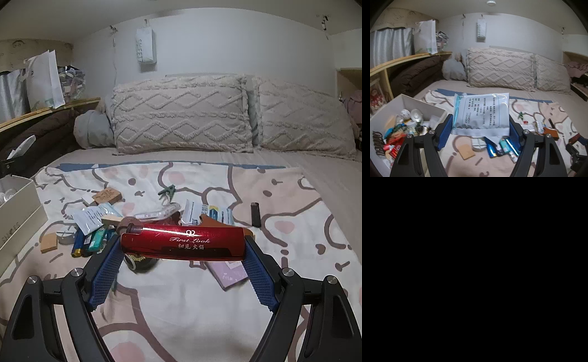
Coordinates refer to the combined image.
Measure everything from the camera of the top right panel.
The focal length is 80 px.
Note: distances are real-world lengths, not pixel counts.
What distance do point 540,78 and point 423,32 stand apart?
4.116ft

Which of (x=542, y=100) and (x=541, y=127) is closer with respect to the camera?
(x=541, y=127)

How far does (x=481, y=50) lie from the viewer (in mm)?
708

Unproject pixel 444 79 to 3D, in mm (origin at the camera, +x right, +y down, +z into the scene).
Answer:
(-377, -156, 868)

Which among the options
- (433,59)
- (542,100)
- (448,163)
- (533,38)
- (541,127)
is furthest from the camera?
(533,38)

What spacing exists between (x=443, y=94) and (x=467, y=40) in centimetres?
91.8

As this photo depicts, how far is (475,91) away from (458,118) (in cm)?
57.3

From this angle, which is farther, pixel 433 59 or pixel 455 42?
pixel 455 42

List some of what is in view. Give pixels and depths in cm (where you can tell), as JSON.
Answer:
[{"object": "bed", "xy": [535, 169]}, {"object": "container", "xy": [410, 103], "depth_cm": 27.2}]

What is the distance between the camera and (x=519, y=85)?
0.713m

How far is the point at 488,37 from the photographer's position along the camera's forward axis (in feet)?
3.199

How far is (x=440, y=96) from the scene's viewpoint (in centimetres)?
49.4

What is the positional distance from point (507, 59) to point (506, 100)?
695 millimetres

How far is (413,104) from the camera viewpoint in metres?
0.270

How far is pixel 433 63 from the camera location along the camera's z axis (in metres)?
0.659

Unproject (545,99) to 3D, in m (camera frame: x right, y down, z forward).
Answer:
(0.585, 0.049, 0.549)

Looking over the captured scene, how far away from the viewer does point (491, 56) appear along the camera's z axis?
2.287 feet

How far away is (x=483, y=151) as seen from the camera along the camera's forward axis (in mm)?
233
